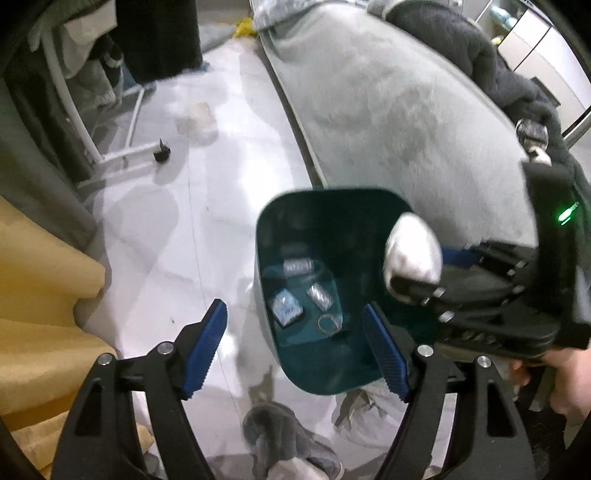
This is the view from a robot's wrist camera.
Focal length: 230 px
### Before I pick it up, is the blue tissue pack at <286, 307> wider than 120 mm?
no

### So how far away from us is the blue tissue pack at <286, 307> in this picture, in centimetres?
44 cm

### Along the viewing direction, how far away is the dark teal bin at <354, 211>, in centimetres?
32 cm

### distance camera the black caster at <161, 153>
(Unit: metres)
0.49 m

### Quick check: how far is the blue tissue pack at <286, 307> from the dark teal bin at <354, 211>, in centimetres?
24 cm

